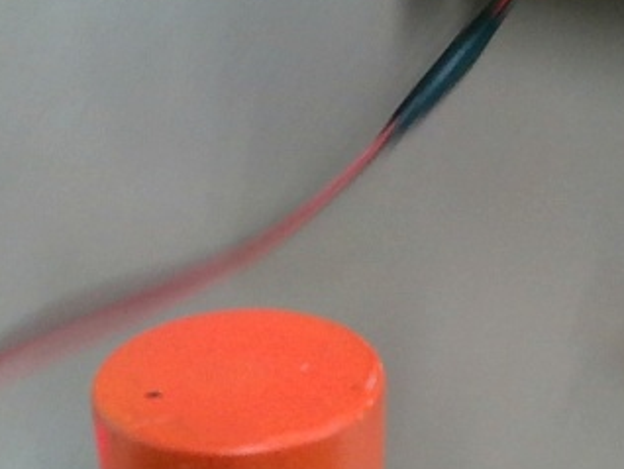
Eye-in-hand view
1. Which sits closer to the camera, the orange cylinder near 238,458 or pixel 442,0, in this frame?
The orange cylinder near 238,458.
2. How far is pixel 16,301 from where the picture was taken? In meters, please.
Roughly 0.253m.
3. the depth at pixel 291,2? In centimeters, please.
The depth is 25.8cm.
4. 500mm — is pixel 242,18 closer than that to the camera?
Yes
